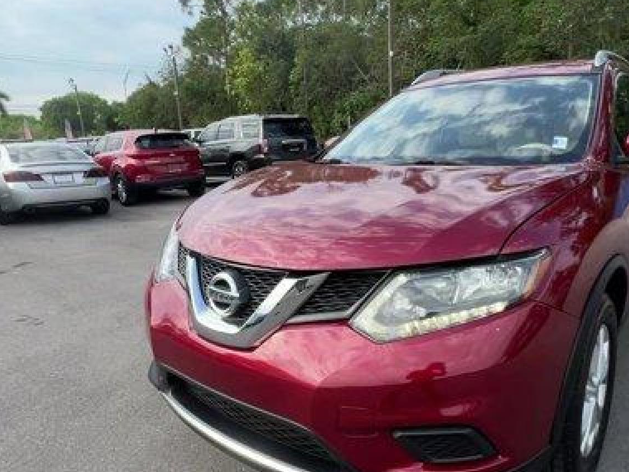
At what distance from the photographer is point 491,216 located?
6.21 ft

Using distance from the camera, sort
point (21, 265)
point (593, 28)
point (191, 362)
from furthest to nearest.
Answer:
point (593, 28) > point (21, 265) > point (191, 362)

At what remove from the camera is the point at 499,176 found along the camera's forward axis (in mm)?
2336

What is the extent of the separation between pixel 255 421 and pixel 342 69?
28.3 meters

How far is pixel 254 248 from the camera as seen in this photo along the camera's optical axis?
2.04m

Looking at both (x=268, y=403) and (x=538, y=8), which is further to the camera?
(x=538, y=8)

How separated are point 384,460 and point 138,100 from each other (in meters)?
55.9

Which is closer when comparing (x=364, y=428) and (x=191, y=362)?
(x=364, y=428)

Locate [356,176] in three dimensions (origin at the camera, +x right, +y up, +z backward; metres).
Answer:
(0.19, 0.27, -2.67)

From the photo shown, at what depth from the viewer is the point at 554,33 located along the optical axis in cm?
2028

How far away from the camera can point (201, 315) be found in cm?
215

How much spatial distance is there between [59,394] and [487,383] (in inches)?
109

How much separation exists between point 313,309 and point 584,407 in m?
1.12

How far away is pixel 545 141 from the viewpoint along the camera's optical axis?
8.91 ft

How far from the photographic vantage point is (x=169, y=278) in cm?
248

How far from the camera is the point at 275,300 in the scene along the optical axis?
6.25 ft

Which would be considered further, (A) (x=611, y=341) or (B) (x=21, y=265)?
(B) (x=21, y=265)

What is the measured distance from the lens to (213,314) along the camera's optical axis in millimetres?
2106

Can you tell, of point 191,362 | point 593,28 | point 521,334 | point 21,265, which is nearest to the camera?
point 521,334

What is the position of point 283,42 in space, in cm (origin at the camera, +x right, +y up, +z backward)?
(-168, 1074, -3327)

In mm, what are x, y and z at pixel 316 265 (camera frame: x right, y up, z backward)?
(9, -92, -1853)

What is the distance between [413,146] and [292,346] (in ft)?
5.34

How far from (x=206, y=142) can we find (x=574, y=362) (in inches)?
611
